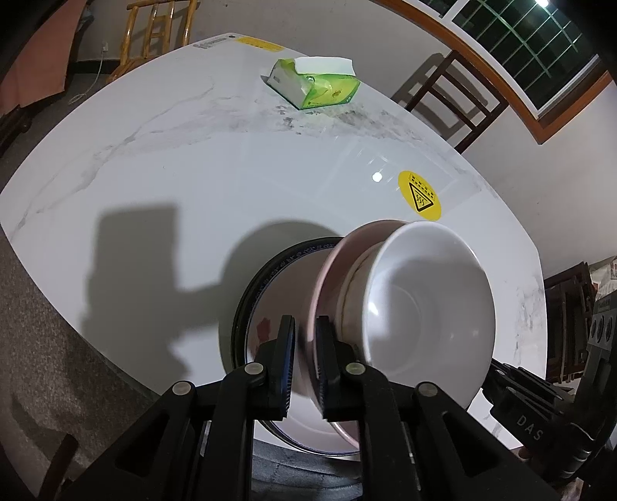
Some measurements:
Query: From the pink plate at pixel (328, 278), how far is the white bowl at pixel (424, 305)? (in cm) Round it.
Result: 9 centimeters
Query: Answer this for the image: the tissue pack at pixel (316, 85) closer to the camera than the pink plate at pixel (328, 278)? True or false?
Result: false
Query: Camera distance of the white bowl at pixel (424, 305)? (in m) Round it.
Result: 0.16 meters
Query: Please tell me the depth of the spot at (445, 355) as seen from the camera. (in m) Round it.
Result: 0.14 meters
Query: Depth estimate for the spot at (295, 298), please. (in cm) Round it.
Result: 18 centimeters
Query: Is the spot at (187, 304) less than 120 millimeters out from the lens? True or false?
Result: false
